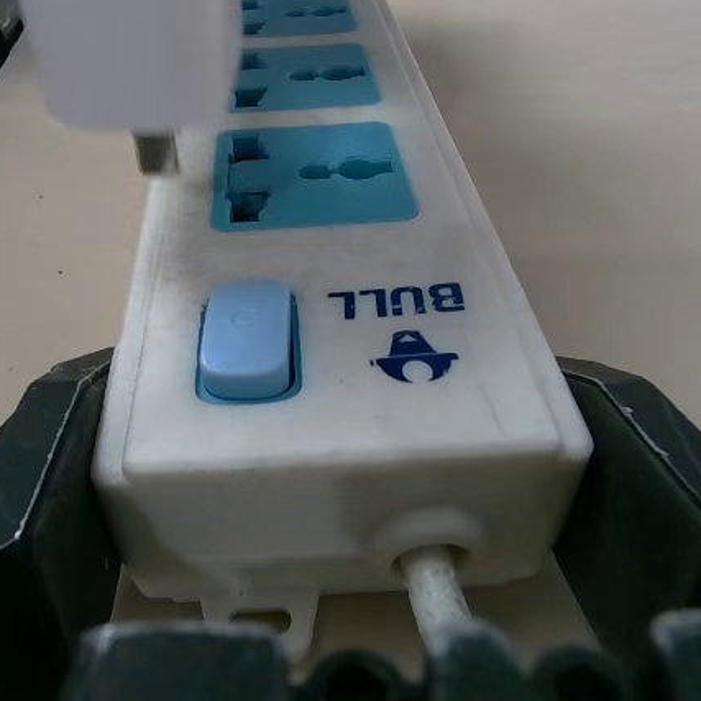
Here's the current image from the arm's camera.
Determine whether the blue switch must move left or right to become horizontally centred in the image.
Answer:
Right.
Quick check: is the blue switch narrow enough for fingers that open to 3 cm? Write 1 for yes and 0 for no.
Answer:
1
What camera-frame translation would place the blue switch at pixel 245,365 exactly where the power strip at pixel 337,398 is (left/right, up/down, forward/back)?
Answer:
Right 1.0 cm; down 0.4 cm; back 0.0 cm.
